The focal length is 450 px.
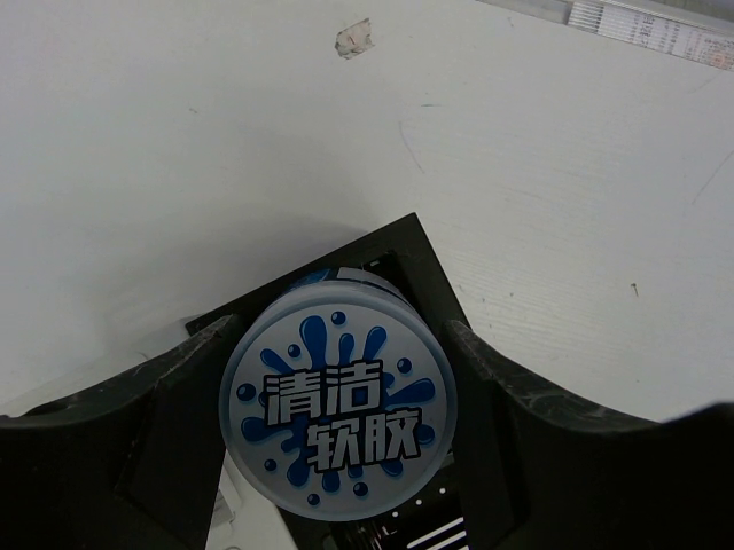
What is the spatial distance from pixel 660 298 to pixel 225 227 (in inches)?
12.34

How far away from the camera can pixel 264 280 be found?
315 mm

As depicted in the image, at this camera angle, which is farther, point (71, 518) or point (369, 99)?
point (369, 99)

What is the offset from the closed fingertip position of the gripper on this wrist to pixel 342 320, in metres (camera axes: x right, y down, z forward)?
(0.001, -0.006, -0.035)

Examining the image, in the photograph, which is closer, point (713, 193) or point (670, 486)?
point (670, 486)

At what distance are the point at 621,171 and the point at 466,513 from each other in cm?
29.6

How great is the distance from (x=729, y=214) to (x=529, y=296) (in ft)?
0.52

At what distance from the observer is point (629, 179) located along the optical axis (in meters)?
0.32

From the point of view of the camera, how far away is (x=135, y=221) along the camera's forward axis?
1.029 feet

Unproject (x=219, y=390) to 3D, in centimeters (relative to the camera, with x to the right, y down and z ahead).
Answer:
(-3.7, 2.9, 11.9)

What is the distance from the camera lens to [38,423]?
6.2cm

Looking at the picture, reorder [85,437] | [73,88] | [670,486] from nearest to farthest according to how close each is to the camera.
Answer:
1. [670,486]
2. [85,437]
3. [73,88]

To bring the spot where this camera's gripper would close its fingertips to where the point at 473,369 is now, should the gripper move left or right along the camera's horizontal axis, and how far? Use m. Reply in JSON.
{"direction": "right", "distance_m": 0.031}

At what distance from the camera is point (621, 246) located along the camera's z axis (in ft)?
1.05

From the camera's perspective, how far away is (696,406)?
1.051 ft

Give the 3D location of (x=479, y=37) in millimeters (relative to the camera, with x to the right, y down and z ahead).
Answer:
(86, -171, 316)

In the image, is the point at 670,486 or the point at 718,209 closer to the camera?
the point at 670,486

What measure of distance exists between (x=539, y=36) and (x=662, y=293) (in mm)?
204

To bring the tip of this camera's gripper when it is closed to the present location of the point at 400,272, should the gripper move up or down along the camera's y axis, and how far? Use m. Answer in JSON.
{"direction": "up", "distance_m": 0.020}

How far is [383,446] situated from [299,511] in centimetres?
2.8

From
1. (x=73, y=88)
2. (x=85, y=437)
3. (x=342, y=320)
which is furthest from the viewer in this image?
(x=73, y=88)

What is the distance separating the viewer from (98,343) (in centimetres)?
31.4

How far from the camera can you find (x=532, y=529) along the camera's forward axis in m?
0.07

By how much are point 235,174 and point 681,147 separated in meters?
0.32

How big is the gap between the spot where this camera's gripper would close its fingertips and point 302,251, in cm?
17.3

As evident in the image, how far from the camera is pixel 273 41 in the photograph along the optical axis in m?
0.31

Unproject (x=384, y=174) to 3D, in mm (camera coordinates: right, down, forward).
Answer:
(18, -73, 316)
